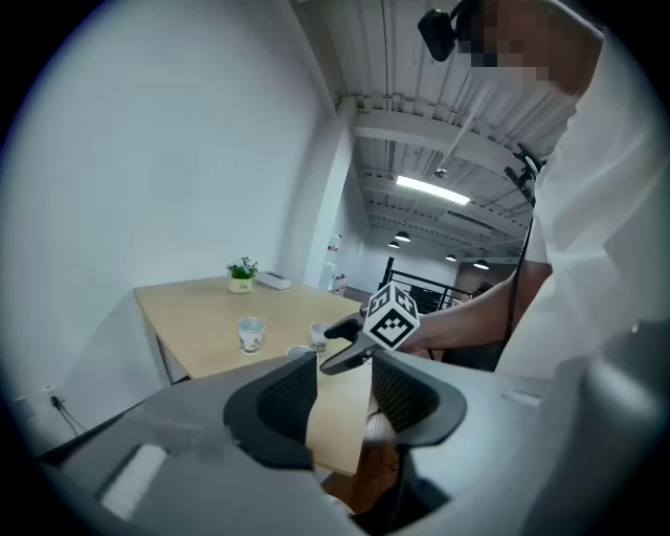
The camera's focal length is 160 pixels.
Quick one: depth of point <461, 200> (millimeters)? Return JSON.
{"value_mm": 2011}
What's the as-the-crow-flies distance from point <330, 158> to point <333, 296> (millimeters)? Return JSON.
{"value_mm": 1360}
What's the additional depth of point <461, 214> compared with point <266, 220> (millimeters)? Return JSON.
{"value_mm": 1867}
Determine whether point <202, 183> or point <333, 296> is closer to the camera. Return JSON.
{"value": "point <202, 183>"}
